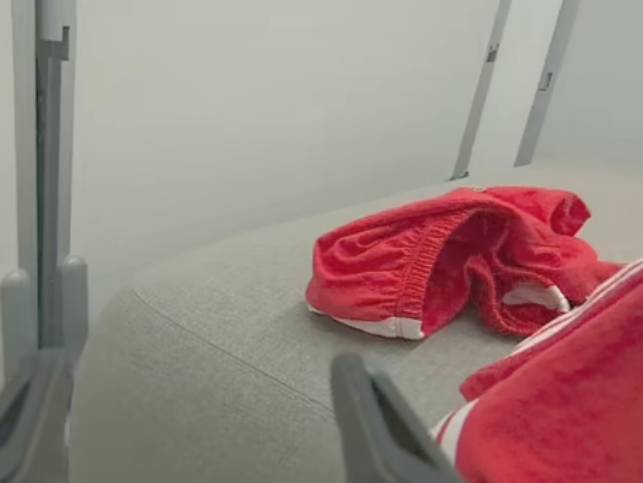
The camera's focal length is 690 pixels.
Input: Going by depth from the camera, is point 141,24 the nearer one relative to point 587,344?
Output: no
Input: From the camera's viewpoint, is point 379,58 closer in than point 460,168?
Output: yes
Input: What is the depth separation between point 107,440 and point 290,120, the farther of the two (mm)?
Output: 544
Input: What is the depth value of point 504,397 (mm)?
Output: 215
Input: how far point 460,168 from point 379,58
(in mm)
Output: 457
